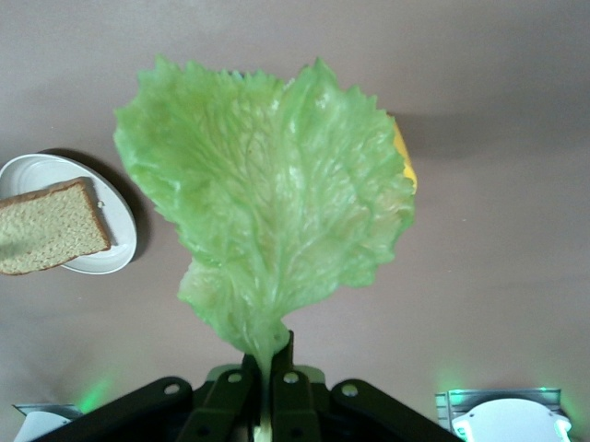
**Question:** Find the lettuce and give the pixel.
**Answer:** (268, 212)

